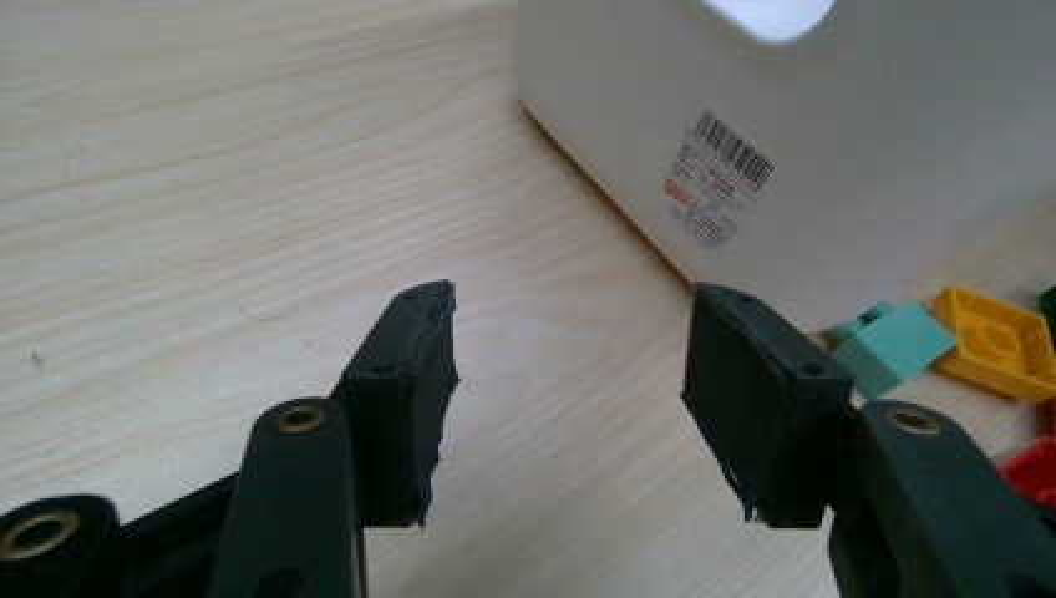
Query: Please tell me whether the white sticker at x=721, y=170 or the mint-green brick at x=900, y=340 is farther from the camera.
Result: mint-green brick
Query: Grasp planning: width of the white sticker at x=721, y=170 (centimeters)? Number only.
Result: 2.6
